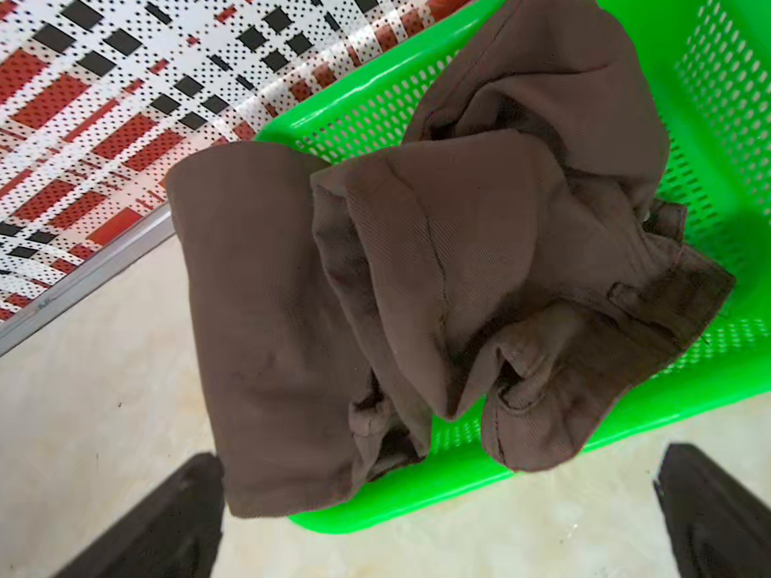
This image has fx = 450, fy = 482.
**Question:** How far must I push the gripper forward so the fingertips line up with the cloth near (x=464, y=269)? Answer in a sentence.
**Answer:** Along the tool axis, the cloth near (x=464, y=269) sits beyond the tool tip by 122 millimetres.

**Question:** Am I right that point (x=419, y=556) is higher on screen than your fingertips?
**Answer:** No.

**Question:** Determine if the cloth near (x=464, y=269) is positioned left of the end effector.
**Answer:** no

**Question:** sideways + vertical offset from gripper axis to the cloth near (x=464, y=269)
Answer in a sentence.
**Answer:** To center the cloth near (x=464, y=269) on the tool axis, the gripper moves 12 millimetres right and 22 millimetres down.

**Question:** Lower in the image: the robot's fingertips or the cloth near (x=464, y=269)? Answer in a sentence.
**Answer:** The robot's fingertips are lower in the image.

